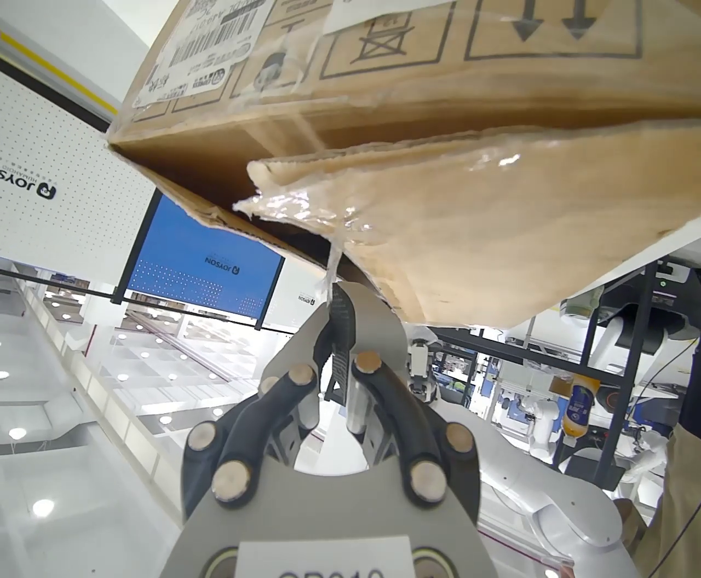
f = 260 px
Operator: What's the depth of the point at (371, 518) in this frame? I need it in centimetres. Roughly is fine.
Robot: 5 centimetres
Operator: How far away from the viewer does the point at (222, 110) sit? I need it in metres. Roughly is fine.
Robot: 0.08 metres
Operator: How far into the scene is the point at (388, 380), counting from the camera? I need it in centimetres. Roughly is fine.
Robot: 8 centimetres
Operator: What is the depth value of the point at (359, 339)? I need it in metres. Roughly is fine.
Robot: 0.10 metres
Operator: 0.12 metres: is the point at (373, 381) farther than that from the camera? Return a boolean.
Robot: false
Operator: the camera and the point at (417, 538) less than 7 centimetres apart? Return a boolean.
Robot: true
